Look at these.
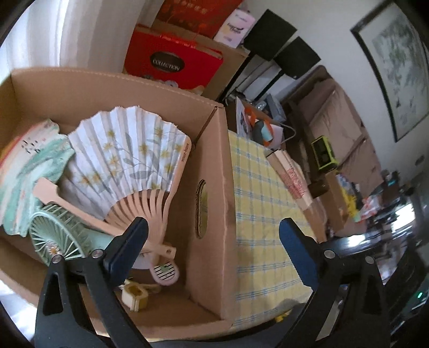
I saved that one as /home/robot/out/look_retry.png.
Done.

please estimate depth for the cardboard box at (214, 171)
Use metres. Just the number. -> 0.163
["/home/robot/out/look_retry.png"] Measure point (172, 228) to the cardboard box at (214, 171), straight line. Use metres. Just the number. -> 0.104
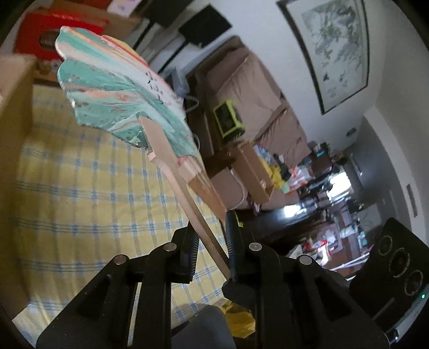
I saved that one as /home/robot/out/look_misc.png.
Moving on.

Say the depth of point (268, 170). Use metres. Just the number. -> 1.127
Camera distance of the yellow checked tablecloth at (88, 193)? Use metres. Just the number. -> 0.174
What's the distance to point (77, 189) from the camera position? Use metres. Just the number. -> 0.163
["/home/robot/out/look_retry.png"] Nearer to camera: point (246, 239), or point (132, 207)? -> point (132, 207)
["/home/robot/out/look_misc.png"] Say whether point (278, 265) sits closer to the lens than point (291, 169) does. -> yes
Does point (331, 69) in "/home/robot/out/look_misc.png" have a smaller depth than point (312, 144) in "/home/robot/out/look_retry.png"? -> no
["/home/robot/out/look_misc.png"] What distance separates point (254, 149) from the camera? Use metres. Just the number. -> 1.118
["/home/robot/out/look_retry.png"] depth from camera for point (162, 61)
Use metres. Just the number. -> 0.416
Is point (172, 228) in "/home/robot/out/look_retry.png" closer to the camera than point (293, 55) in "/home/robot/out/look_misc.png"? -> yes
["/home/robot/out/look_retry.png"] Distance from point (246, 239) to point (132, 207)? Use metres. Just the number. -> 0.191
